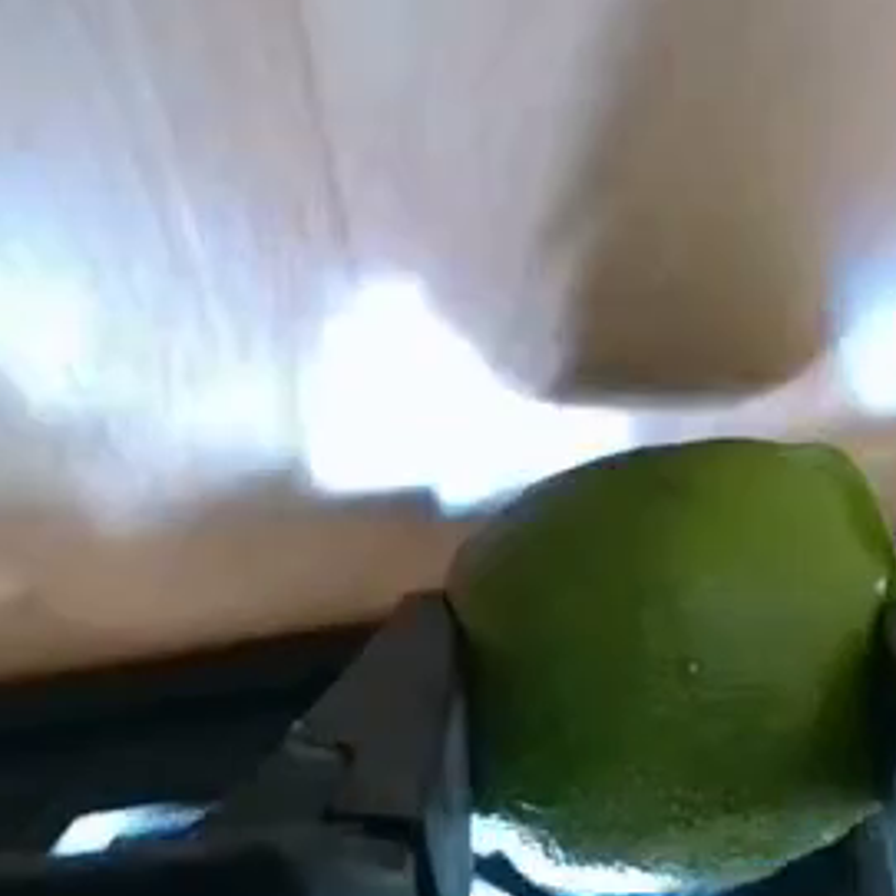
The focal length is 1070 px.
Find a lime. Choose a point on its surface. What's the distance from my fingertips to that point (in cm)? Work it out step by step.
Where the fingertips would meet: at (676, 665), depth ≈ 10.9 cm
Lime: at (676, 583), depth ≈ 9.2 cm
Forward = object depth - fingertip depth = 9.2 - 10.9 = -1.7 cm
Right of the fingertips ≈ -0.2 cm
Down from the fingertips ≈ -1.0 cm
Distance = √(forward² + right² + down²) = √((-1.7)² + (-0.2)² + (-1.0)²) = 2.0 cm
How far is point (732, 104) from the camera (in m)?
0.071
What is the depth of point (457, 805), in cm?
8.4
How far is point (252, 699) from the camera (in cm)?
15.3
